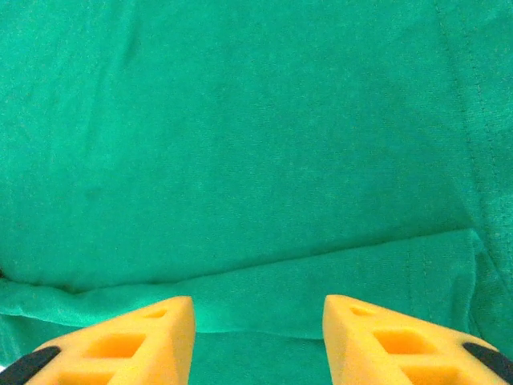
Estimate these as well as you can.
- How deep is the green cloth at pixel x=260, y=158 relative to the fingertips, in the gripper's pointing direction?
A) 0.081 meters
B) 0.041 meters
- A
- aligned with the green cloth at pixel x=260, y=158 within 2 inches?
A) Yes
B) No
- A
